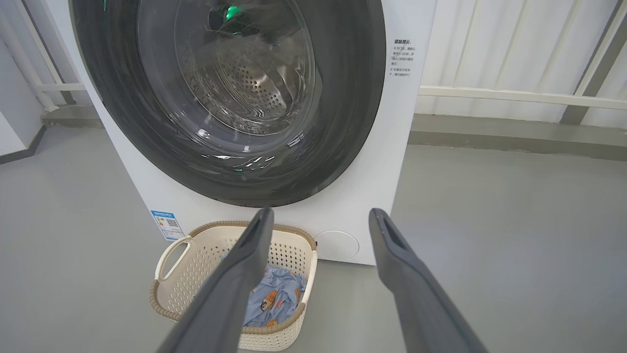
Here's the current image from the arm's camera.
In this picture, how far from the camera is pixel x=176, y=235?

Approximately 24.6 inches

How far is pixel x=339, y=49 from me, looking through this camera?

Approximately 11.7 inches

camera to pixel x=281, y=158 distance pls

Approximately 16.1 inches

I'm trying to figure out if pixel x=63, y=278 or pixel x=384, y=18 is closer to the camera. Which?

Pixel x=384, y=18

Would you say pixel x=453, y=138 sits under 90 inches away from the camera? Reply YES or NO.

YES

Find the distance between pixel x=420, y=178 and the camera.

Approximately 35.4 inches

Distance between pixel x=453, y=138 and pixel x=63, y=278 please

Approximately 56.2 inches

